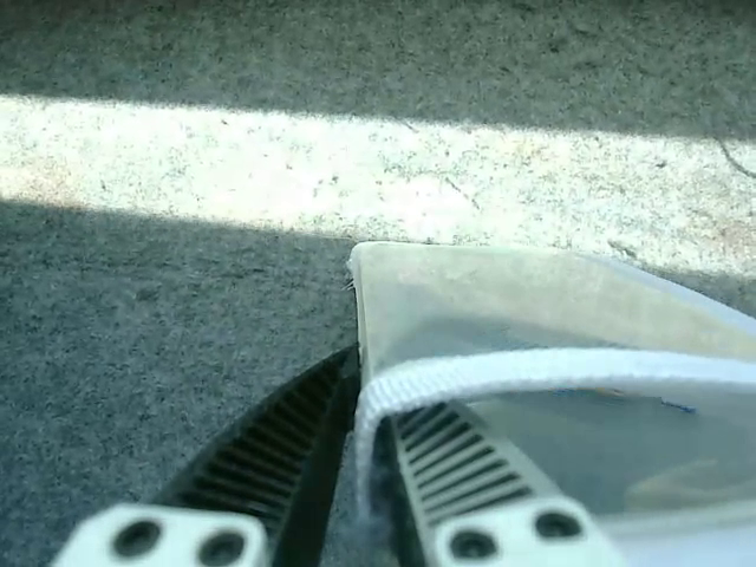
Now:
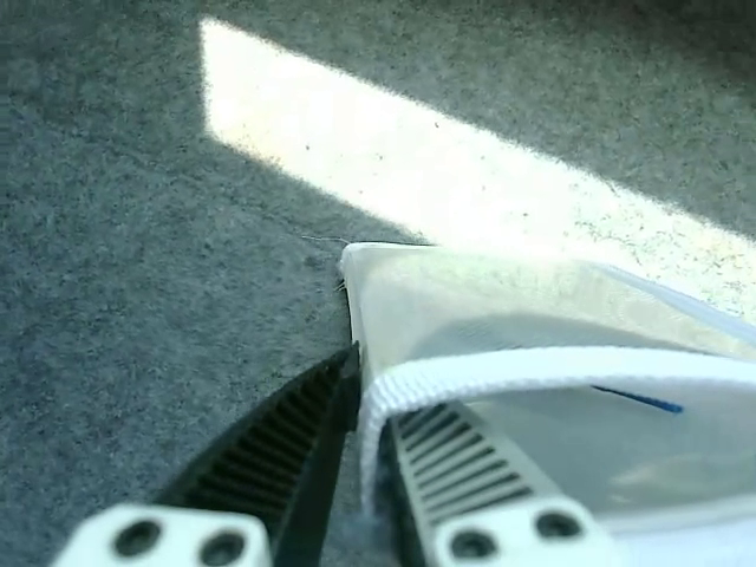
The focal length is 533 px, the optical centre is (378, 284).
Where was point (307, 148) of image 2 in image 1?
[104, 186]
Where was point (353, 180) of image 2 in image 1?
[160, 201]
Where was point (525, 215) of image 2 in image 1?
[336, 179]
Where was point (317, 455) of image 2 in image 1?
on the gripper
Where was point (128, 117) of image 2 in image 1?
out of view
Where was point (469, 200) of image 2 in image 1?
[279, 182]
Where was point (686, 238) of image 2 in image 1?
[490, 149]
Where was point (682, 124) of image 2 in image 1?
[456, 44]
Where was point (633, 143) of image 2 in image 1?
[416, 77]
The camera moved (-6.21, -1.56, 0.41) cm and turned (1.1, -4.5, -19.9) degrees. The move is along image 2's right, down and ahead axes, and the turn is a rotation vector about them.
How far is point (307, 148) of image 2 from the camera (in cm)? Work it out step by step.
In image 1: (104, 186)
Lens distortion: small
Without the rotation = (104, 186) rotated by (-1.1, 4.5, 19.9) degrees = (201, 122)
Disparity in x = 201 − 307 = -106 px
Pixels from centre = 201 − 378 = -177 px
Depth = (focal length × move right − pixels from centre × move ahead) ÷ disparity = (533 × (-6.21) − (-177) × 0.41) ÷ (-106) = (-3309.93 − (-72.57)) ÷ (-106) = -3237.36 ÷ (-106) = 30.5 cm
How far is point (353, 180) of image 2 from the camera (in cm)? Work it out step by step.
In image 1: (160, 201)
Lens distortion: small
Without the rotation = (160, 201) rotated by (-1.1, 4.5, 19.9) degrees = (245, 153)
Disparity in x = 245 − 353 = -108 px
Pixels from centre = 245 − 378 = -133 px
Depth = (focal length × move right − pixels from centre × move ahead) ÷ disparity = (533 × (-6.21) − (-133) × 0.41) ÷ (-108) = (-3309.93 − (-54.53)) ÷ (-108) = -3255.4 ÷ (-108) = 30.1 cm
